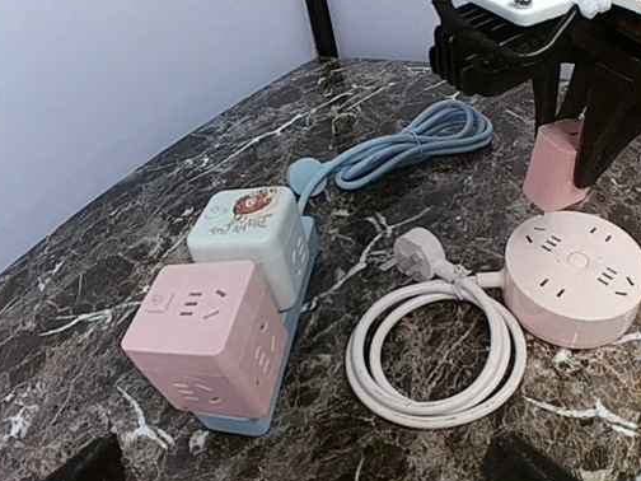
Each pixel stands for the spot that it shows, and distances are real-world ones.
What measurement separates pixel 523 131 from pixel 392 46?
1.332 ft

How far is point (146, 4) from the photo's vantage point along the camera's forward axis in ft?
1.689

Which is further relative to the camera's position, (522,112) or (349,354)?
(522,112)

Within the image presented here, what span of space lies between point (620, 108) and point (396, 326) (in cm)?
18.5

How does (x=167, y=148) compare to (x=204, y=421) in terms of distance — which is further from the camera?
(x=167, y=148)

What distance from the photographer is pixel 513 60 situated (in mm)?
123

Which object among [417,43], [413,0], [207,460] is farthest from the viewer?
[417,43]

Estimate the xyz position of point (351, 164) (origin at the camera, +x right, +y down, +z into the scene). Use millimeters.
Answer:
(29, -70, 401)

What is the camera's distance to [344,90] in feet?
1.995

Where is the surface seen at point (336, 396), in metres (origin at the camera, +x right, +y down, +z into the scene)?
(0.010, 0.092, 0.246)

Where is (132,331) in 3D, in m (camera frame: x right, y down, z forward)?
(-0.091, 0.045, 0.197)

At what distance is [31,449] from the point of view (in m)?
0.240

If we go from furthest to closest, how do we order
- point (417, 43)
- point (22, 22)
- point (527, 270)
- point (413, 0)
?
1. point (417, 43)
2. point (413, 0)
3. point (22, 22)
4. point (527, 270)

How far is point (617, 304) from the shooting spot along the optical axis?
21.4 centimetres

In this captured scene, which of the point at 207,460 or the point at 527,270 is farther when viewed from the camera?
the point at 527,270

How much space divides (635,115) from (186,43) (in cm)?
59.0

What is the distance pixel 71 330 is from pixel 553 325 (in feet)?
1.205

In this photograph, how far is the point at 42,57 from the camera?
42.6 cm

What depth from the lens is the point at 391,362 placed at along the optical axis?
258 mm

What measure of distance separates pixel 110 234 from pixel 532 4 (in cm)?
44.0

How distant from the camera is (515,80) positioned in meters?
0.134

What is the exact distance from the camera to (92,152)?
0.518m

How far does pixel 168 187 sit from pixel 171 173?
3.5 centimetres
